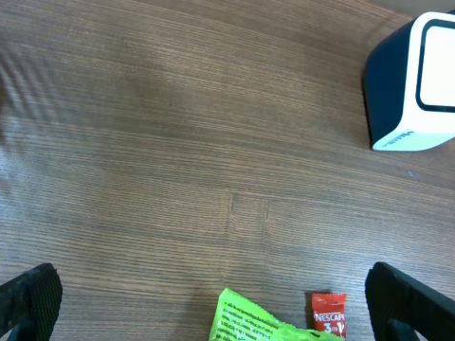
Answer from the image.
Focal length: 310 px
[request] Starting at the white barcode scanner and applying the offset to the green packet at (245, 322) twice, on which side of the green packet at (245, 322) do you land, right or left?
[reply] Left.
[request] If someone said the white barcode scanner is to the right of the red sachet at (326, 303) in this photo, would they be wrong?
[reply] No.
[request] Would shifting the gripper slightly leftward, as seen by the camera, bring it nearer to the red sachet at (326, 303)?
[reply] No.
